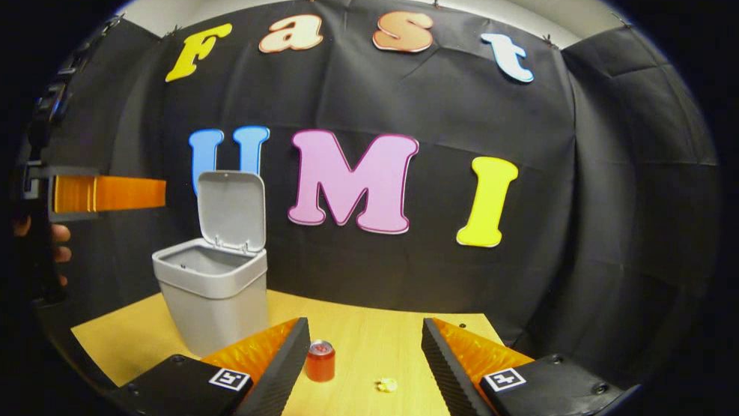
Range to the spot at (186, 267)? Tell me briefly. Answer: That's 43.3 cm.
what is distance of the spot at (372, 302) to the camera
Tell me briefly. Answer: 76.9 cm from the camera.
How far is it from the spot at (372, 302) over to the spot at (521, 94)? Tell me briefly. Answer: Looks like 96.5 cm.
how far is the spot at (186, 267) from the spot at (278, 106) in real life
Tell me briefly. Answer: Roughly 57.7 cm.
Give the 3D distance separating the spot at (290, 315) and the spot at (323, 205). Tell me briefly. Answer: Around 41.7 cm, point to point.
